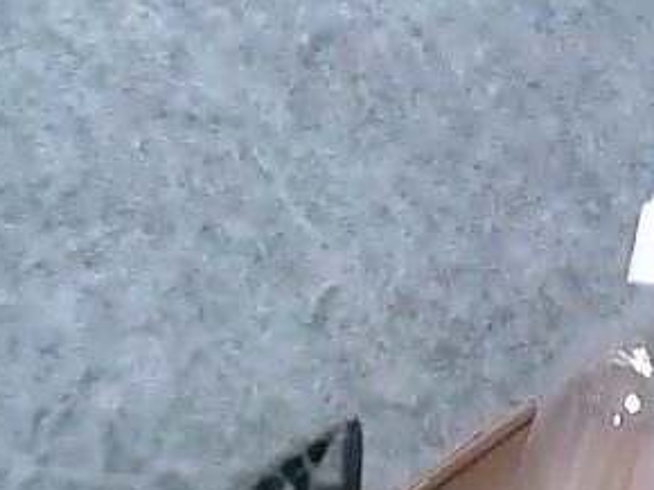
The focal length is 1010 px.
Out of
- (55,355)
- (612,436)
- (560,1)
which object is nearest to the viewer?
(612,436)

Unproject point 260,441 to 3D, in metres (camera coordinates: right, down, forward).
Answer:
(-0.016, 0.049, 0.256)

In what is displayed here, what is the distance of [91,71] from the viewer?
11.54 inches

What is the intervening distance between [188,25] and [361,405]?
0.400 ft

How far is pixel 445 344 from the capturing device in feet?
0.90

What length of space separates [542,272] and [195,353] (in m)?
0.10

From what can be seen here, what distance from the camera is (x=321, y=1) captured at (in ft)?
1.04

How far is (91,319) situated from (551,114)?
0.489 ft

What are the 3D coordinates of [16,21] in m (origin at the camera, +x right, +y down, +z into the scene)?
(-0.083, -0.060, 0.296)

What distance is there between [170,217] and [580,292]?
4.58 inches

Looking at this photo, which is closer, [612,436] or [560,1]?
[612,436]

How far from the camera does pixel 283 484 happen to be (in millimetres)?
108

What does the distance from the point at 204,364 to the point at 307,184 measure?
6.0 cm

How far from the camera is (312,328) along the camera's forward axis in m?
0.27

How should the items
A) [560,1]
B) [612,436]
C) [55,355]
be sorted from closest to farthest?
1. [612,436]
2. [55,355]
3. [560,1]

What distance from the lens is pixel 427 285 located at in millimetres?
282

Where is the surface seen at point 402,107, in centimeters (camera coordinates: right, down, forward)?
(2.3, -4.1, 30.5)

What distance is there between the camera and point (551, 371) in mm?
276

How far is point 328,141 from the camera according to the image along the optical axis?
0.972 feet

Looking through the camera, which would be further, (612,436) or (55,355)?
(55,355)

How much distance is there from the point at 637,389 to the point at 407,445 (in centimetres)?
7.9

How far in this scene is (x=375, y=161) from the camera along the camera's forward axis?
0.30m
